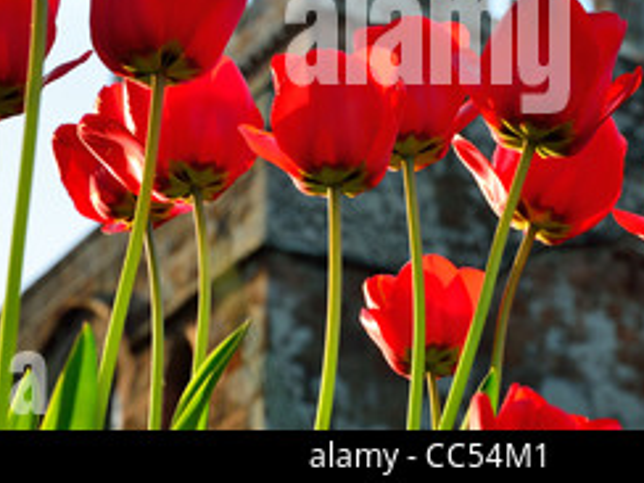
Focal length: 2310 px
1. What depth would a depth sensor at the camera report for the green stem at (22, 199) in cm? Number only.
84.6
